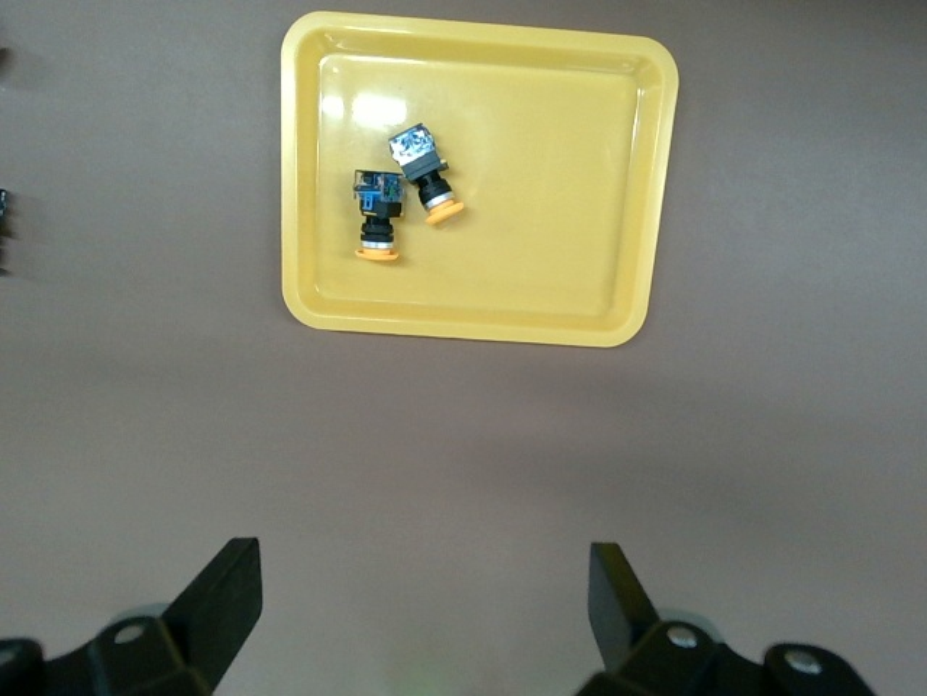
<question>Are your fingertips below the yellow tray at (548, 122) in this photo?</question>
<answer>Yes.</answer>
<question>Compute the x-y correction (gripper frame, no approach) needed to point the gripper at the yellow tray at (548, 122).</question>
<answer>You'd move 87 millimeters right and 223 millimeters up.</answer>
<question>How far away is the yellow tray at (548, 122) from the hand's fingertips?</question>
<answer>About 436 millimeters straight-line.</answer>
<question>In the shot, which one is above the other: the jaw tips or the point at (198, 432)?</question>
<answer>The point at (198, 432) appears above the jaw tips in the shot.</answer>
